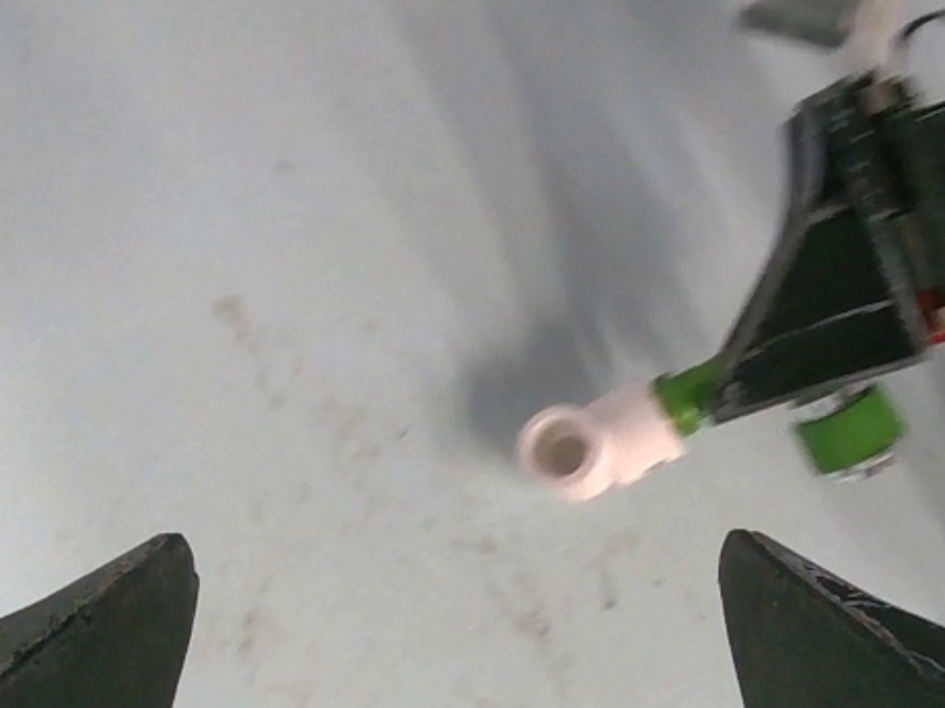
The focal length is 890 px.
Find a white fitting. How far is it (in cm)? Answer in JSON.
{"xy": [596, 445], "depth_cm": 34.1}
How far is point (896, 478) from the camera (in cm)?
46.0
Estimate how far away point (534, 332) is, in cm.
39.7
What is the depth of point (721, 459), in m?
0.42
